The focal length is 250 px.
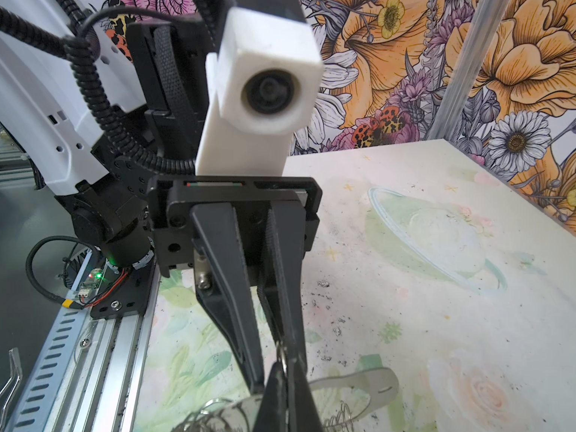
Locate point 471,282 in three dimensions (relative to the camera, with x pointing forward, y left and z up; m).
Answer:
(0.380, -0.280, -0.095)

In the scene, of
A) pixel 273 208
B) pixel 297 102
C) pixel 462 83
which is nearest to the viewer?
pixel 297 102

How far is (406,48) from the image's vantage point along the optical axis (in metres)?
0.614

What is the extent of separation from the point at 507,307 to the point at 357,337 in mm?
223

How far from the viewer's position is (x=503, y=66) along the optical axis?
0.590 metres

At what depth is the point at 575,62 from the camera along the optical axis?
469mm

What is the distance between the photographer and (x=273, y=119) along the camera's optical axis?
108 millimetres

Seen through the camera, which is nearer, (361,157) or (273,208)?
(273,208)

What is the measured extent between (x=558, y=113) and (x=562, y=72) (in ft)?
0.225

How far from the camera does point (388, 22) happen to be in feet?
1.888

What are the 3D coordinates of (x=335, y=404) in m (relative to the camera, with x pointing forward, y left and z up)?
(0.265, -0.052, -0.192)

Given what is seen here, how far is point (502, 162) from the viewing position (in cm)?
61.1

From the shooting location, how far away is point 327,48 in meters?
0.580

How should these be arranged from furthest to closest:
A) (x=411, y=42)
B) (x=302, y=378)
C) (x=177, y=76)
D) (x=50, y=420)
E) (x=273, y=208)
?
(x=411, y=42)
(x=50, y=420)
(x=177, y=76)
(x=273, y=208)
(x=302, y=378)

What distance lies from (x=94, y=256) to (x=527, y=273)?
2.304 feet

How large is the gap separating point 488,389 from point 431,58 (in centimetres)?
66.5

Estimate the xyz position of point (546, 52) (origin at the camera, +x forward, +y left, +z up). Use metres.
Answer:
(0.509, -0.506, 0.297)

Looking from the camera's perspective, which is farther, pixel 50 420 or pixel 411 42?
pixel 411 42

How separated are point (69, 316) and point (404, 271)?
49.3 centimetres

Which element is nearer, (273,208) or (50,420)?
(273,208)

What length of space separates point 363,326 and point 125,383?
0.299 m

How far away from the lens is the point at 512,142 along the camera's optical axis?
58.3 centimetres

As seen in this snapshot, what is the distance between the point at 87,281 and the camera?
37.2 centimetres
